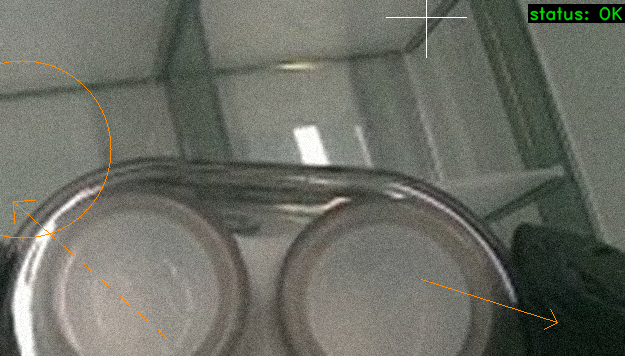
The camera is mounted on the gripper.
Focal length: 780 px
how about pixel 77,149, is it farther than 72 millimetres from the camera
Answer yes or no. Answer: Yes.
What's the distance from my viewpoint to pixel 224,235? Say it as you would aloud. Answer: Seventy-eight millimetres.
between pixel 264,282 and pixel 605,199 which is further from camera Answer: Pixel 605,199.
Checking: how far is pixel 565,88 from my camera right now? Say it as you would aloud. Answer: Two hundred seven millimetres.
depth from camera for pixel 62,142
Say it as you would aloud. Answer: One hundred seventy millimetres.
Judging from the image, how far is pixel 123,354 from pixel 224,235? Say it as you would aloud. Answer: Fifteen millimetres.
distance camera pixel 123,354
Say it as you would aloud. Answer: Seventy-three millimetres.
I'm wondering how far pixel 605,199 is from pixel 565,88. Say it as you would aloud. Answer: Twenty-nine millimetres.
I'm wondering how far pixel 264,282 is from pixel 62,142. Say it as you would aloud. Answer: One hundred six millimetres.
